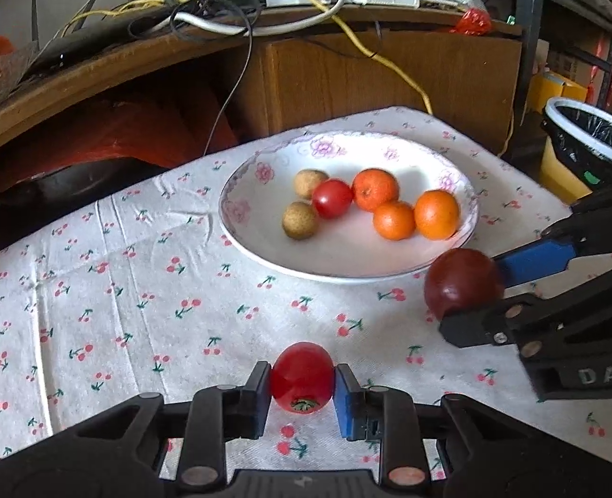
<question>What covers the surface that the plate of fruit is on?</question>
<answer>A white tablecloth with a cherry pattern</answer>
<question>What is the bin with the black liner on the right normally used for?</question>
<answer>Holding trash</answer>
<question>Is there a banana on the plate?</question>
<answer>No, there is no banana on the plate.</answer>
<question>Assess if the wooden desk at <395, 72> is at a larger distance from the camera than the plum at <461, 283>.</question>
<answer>yep</answer>
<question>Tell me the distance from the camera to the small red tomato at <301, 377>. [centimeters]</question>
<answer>13.7 centimeters</answer>
